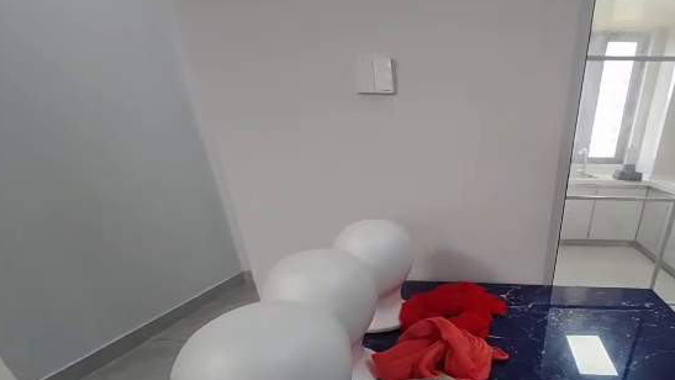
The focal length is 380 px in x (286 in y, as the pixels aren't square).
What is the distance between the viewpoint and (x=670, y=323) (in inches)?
23.08

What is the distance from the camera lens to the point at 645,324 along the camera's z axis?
1.957 ft

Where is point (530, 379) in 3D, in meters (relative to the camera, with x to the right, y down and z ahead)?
(0.294, 0.402, 0.499)

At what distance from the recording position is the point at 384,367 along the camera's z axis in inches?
22.01

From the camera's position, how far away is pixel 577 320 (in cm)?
65.8

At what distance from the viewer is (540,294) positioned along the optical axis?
0.825 meters

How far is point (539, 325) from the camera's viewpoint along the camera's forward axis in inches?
26.25

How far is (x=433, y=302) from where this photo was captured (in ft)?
2.538

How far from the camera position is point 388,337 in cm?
71.3

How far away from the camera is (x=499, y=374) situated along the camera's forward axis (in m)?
0.530
